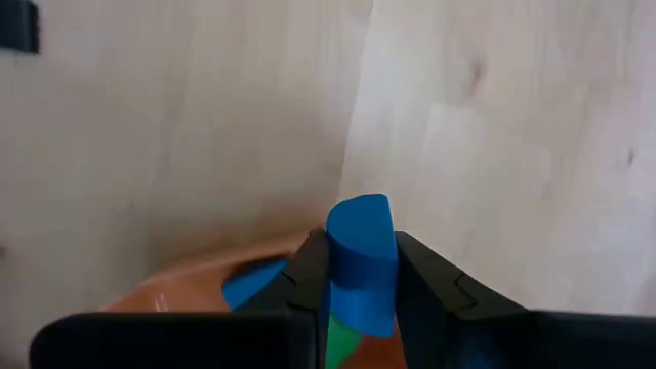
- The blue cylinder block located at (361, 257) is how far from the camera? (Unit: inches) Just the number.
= 3.4
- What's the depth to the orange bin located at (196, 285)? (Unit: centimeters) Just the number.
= 20.1
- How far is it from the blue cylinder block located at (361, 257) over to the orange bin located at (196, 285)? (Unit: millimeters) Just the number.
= 151
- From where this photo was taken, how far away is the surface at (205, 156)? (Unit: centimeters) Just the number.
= 18.9
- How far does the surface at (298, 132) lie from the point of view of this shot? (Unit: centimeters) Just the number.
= 19.3
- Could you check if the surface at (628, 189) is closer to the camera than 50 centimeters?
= yes
